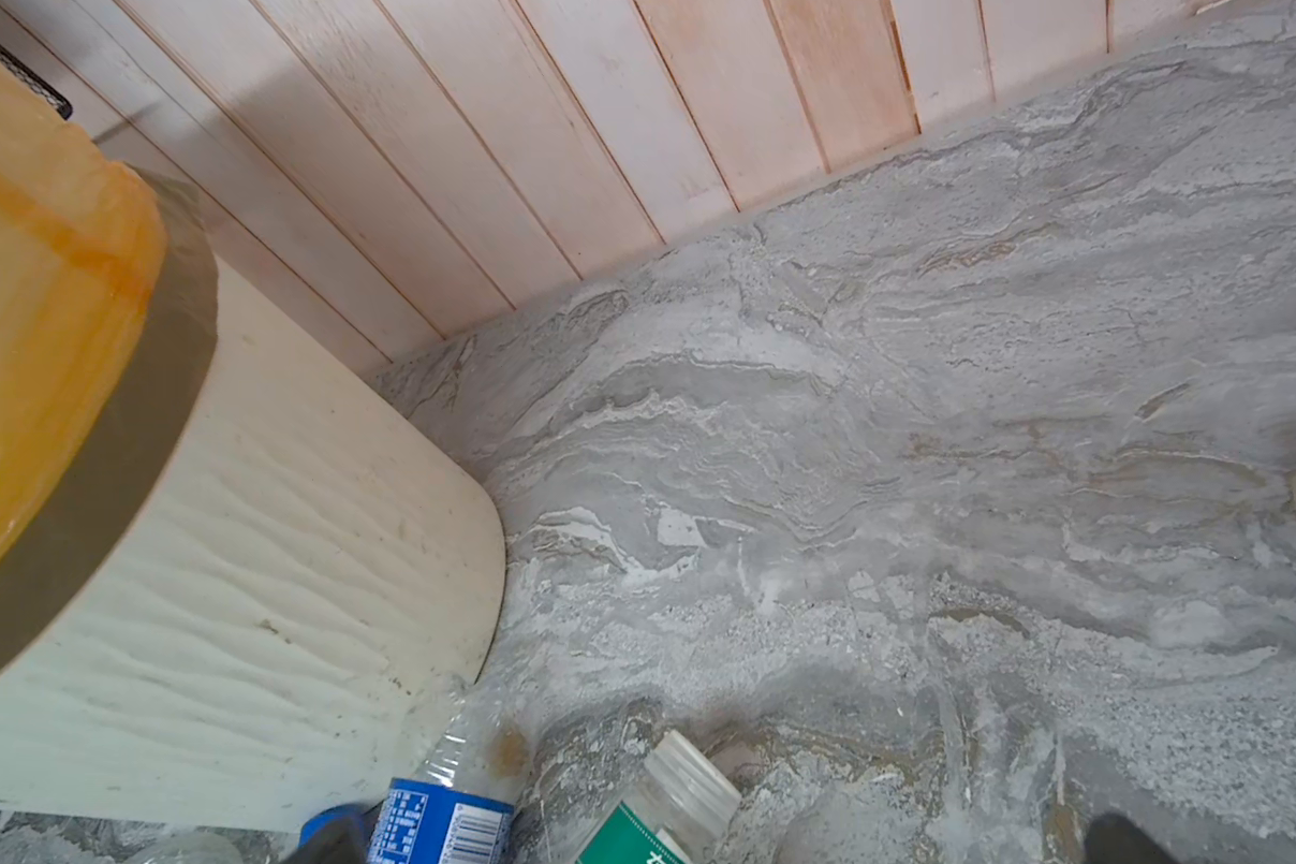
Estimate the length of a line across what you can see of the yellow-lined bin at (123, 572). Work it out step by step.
True span ≈ 25.5 cm
Edges: (122, 165), (122, 817)
Span in the image = 817 - 165 = 652 px
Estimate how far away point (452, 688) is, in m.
0.355
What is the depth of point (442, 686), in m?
0.354
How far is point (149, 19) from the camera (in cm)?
44.6
